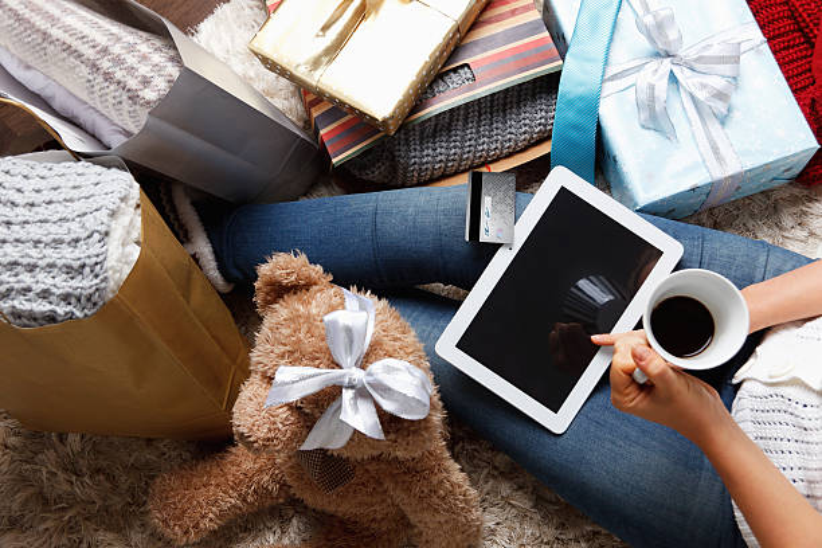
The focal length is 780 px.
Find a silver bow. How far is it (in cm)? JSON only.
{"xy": [353, 382], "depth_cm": 71.9}
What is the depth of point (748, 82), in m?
0.931
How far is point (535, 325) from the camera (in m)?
0.876
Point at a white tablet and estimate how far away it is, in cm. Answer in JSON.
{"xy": [558, 300], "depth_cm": 87.8}
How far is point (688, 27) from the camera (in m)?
0.950
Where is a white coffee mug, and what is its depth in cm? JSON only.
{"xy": [717, 308], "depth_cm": 70.1}
